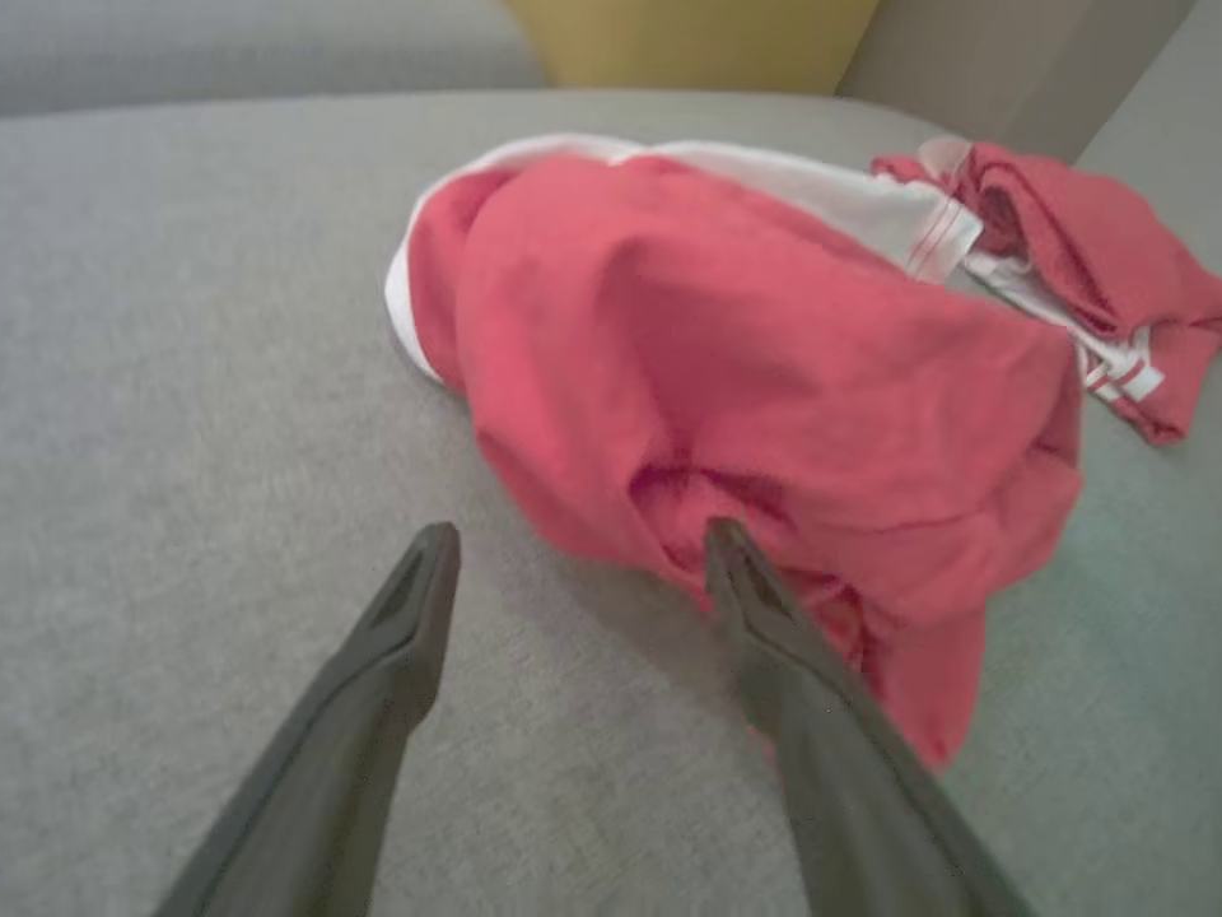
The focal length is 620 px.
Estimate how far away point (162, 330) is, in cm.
17.2
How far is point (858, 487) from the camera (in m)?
0.099
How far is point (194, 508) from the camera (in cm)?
14.4
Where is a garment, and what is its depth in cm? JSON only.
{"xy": [1078, 256], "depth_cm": 28.6}
